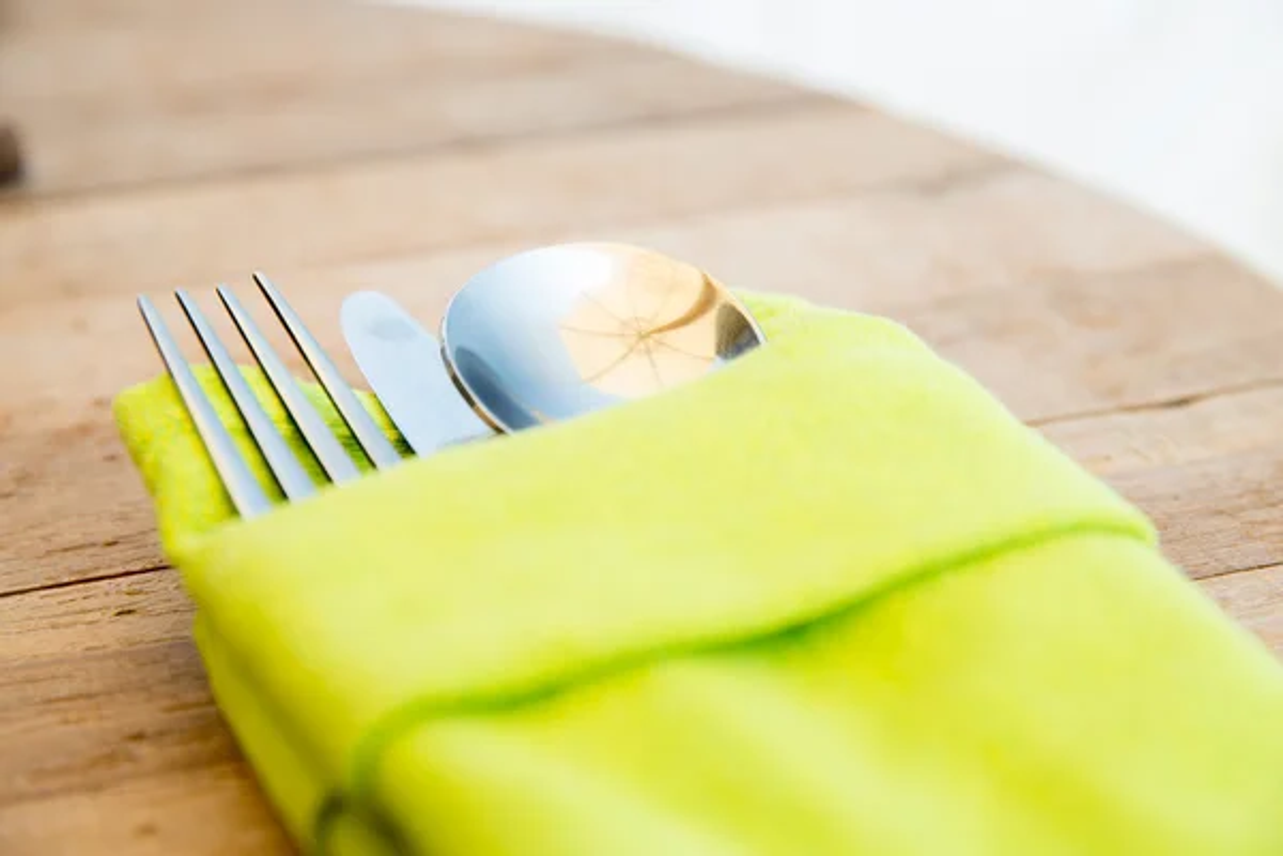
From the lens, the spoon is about 32.0 cm away.
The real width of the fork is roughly 2.1 cm.
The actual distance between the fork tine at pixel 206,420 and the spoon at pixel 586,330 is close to 5.6 cm.
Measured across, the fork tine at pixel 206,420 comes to 0.3 cm.
